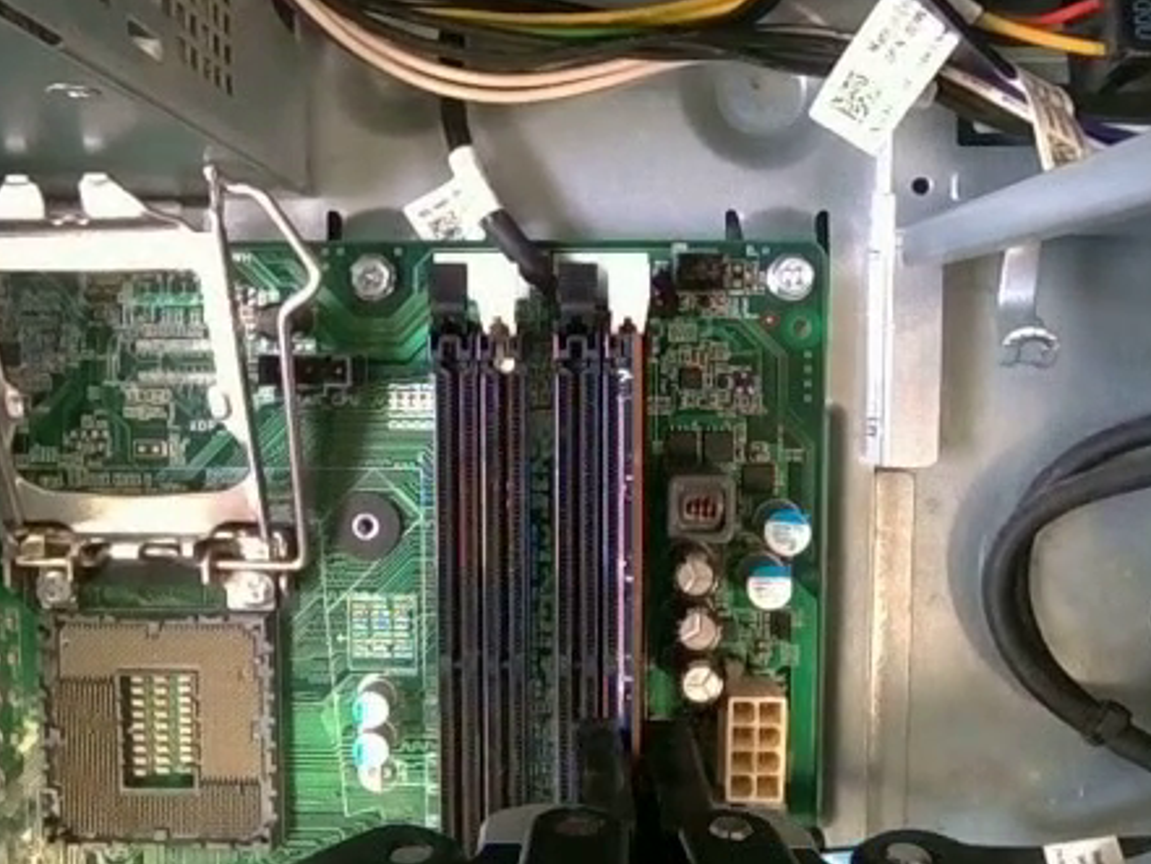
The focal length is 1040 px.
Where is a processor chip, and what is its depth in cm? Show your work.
Location: (163, 740)
Opposite edges: (161, 619), (161, 839)
Apparent size = 839 - 619 = 220 px
True size ≈ 4.0 cm
Distance = focal length × true size / apparent size = 1040 × 4.0 / 220 = 18.9 cm
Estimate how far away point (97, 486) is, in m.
0.18
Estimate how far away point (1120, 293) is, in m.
0.19
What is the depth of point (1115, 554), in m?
0.19
